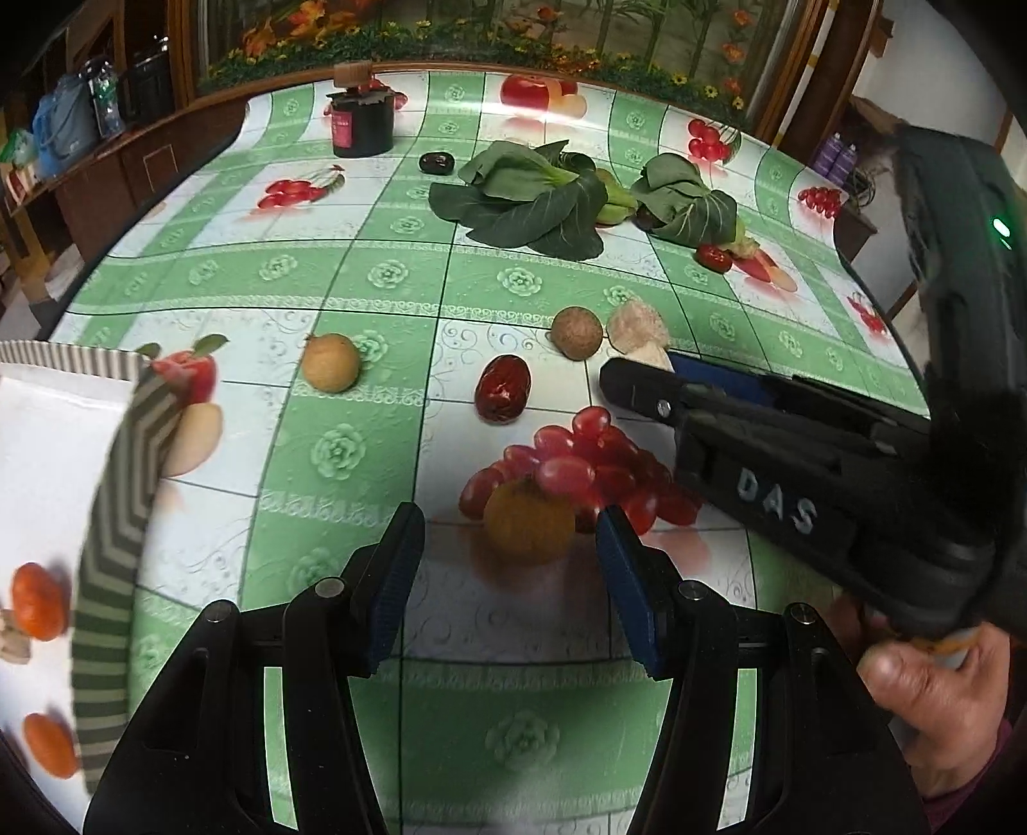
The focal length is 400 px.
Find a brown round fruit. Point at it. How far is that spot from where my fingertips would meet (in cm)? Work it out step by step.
Where the fingertips would meet: at (508, 523), depth ~ 13.1 cm
Brown round fruit: at (576, 331), depth ~ 16.4 cm
Ahead = object depth - fingertip depth = 16.4 - 13.1 = 3.3 cm
Right of the fingertips ~ 2.9 cm
Down from the fingertips ~ -7.2 cm
Straight-line distance = sqrt(ahead**2 + right**2 + down**2) = sqrt(3.3**2 + 2.9**2 + (-7.2)**2) = 8.4 cm
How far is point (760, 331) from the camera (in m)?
0.223
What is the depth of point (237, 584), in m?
0.104
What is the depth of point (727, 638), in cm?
5.9
